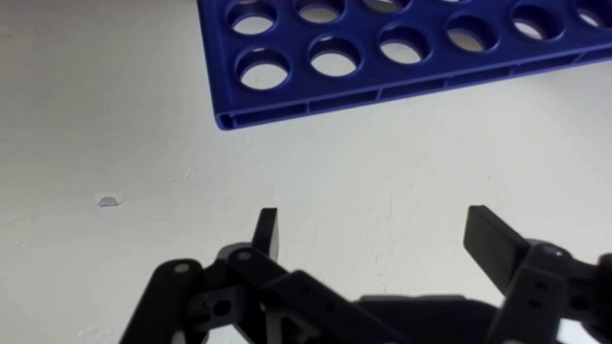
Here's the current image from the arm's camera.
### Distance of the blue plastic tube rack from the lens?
Along the camera's viewing axis, the blue plastic tube rack is 17.7 cm out.

